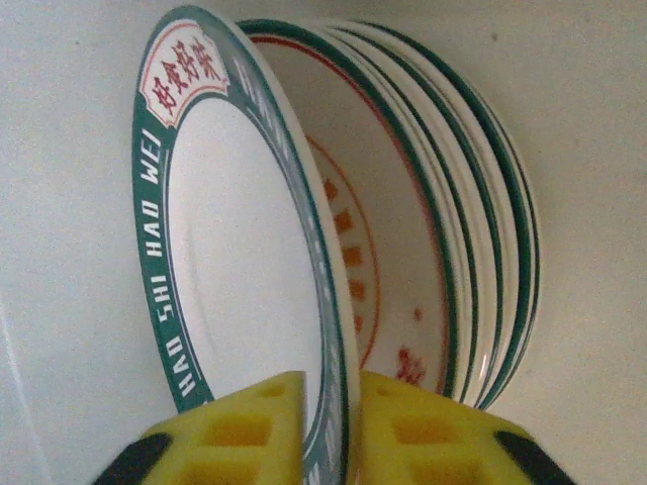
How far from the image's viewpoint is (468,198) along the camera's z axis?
111 mm

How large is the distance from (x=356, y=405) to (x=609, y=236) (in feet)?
0.306

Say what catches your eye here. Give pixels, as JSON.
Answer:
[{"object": "top plate", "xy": [233, 253]}]

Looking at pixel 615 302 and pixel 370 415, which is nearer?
pixel 370 415

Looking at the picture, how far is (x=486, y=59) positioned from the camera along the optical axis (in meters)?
0.135

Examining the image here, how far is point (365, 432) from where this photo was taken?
67 mm

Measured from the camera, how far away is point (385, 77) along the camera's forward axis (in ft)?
0.367

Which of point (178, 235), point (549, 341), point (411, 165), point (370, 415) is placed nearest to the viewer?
point (370, 415)

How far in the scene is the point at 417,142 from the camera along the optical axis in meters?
0.109

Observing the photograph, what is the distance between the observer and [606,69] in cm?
11.0

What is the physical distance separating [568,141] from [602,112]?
11 millimetres

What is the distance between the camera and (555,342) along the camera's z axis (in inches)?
5.29

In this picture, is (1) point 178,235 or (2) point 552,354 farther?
(1) point 178,235

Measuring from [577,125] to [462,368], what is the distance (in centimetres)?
8.0

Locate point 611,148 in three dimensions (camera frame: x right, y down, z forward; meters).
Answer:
(0.082, -0.028, 0.111)

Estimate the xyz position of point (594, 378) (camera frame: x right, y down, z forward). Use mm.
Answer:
(89, 43, 128)

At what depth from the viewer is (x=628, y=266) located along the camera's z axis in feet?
0.376
